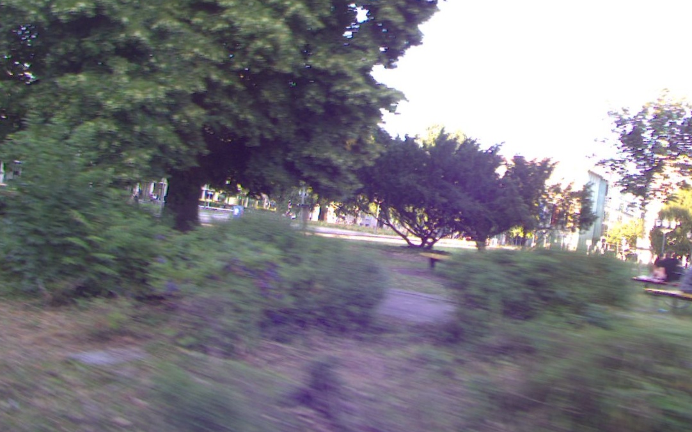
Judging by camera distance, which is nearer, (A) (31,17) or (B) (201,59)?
(A) (31,17)

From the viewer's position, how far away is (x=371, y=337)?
6.48 meters

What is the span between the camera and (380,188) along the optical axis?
82.2 feet

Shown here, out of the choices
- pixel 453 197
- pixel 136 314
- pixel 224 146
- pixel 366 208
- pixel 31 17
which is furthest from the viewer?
pixel 366 208

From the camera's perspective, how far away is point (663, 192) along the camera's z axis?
21.7 meters

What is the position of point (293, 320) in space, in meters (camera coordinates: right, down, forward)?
(-0.51, 1.02, 6.43)

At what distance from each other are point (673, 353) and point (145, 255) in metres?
6.00

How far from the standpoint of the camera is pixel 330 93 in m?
14.8

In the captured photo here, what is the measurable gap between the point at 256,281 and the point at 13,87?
738 centimetres

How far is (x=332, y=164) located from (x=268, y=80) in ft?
6.69

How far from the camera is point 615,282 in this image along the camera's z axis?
605 centimetres

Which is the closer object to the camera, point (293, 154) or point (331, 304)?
point (331, 304)

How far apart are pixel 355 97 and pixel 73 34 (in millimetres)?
4970

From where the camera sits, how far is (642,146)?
835 inches

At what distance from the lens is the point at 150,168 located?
1075 cm

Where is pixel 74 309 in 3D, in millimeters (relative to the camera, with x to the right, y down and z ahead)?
(-2819, 958, 7001)

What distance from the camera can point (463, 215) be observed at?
901 inches

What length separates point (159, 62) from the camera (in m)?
11.0

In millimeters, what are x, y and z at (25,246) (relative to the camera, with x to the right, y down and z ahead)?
(-3274, 315, 6973)

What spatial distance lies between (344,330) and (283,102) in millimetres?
7452

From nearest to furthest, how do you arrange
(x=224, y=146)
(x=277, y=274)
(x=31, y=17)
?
(x=277, y=274) < (x=31, y=17) < (x=224, y=146)

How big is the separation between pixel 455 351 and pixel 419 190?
17356mm
